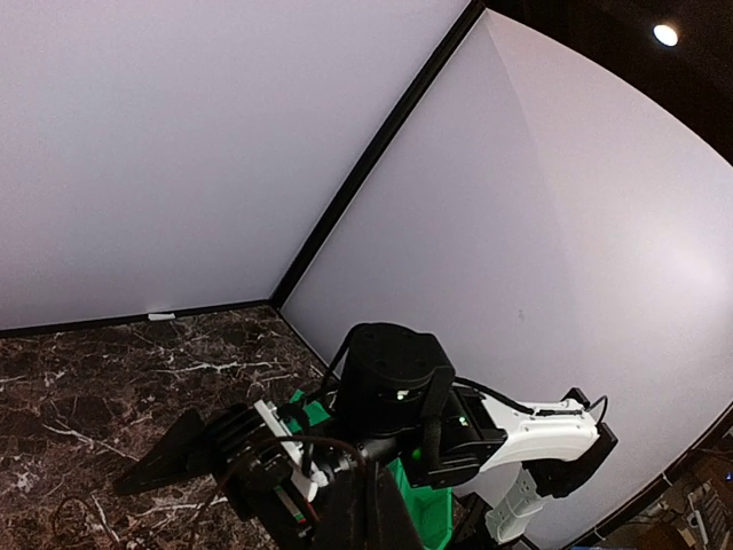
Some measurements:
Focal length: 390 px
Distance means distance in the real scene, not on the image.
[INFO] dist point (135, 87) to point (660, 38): 2676mm
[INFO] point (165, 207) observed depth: 609mm
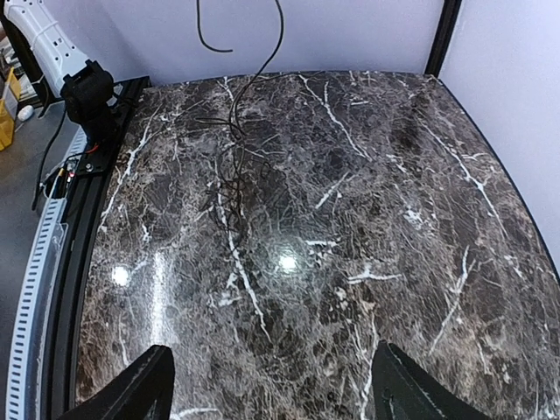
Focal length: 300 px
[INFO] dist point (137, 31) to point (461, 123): 721mm
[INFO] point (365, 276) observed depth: 348mm
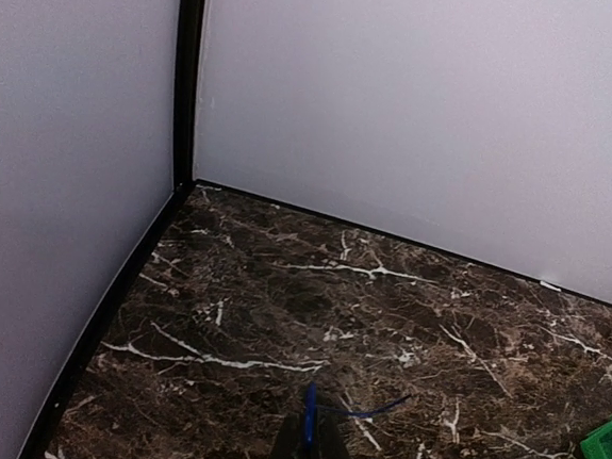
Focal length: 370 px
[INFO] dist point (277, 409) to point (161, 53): 503mm
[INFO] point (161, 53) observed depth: 461mm
